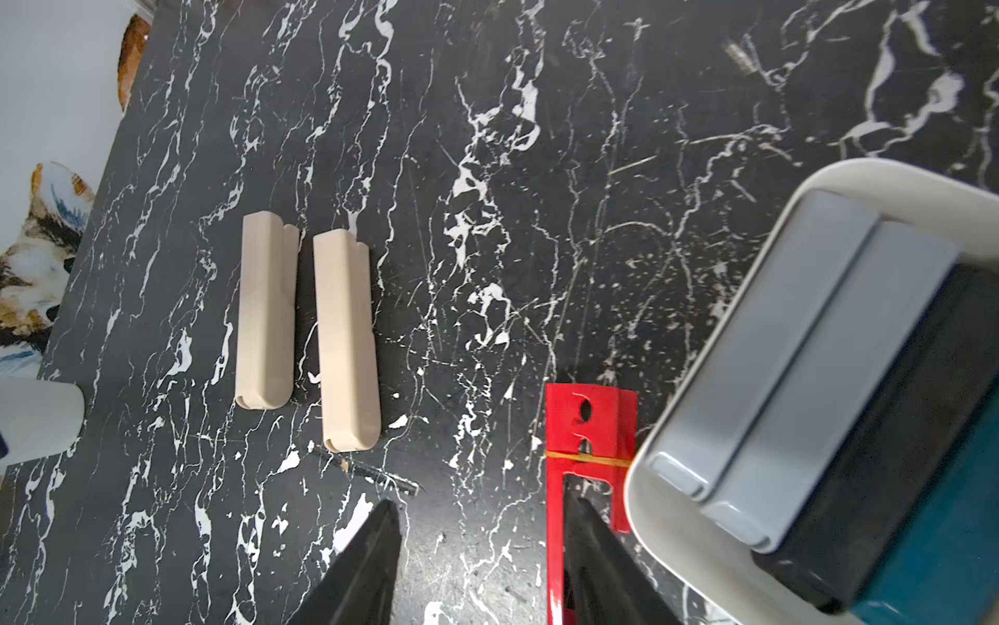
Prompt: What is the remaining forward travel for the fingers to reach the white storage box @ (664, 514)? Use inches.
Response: 1.8 inches

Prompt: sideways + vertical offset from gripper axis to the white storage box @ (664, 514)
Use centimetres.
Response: 8.3 centimetres right and 6.3 centimetres down

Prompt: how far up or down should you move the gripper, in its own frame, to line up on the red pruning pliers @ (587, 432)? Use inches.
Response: 1.9 inches down

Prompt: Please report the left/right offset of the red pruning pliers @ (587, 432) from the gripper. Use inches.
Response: 2.1 inches right

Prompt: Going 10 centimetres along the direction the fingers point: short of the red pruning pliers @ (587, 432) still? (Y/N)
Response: N

